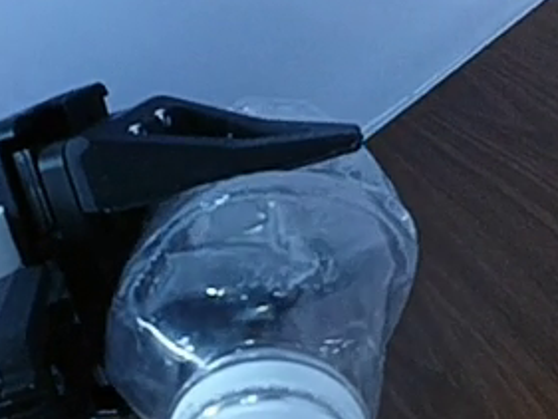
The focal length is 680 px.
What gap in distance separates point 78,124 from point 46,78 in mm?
400

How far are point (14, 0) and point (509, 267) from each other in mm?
446

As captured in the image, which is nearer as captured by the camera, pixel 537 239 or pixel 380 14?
pixel 537 239

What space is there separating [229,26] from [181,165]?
461 millimetres

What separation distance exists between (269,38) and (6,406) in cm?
54.3

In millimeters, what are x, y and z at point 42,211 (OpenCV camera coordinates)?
(-63, 1, 173)

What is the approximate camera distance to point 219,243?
14.2 cm

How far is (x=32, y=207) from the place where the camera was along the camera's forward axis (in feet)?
0.569

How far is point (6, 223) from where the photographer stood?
0.175 m

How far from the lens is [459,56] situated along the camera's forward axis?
2.179 ft

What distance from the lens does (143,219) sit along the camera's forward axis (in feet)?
0.564

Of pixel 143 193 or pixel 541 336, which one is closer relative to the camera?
pixel 143 193

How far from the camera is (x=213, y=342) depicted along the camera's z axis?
122 millimetres

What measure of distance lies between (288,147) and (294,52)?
48.9cm

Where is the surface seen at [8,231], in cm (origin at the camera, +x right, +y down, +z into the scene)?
(-7.4, 0.6, 17.5)

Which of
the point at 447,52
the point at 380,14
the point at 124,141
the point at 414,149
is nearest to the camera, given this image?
the point at 124,141

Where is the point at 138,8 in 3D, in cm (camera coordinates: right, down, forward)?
(-12.2, -17.4, 55.9)

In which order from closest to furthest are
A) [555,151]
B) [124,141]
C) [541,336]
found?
1. [124,141]
2. [541,336]
3. [555,151]

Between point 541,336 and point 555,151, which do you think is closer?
point 541,336

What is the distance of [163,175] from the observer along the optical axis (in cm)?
16.8

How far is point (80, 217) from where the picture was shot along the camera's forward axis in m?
0.171

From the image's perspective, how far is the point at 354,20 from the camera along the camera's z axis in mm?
646
